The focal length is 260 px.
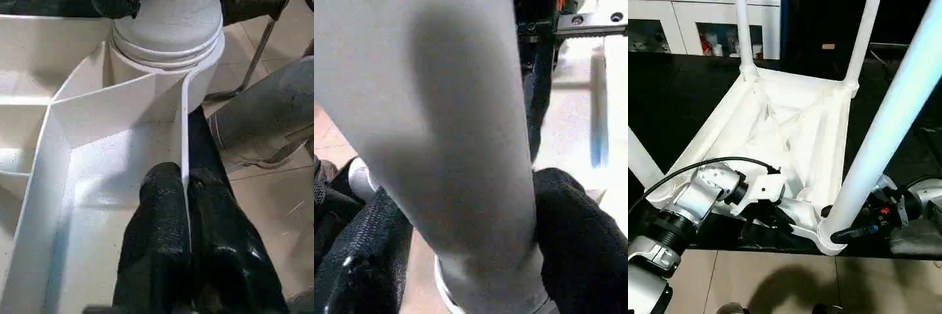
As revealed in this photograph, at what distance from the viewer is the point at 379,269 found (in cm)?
6.6

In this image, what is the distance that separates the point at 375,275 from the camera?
2.56 inches

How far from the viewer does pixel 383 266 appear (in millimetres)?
67

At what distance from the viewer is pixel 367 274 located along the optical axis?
63 mm
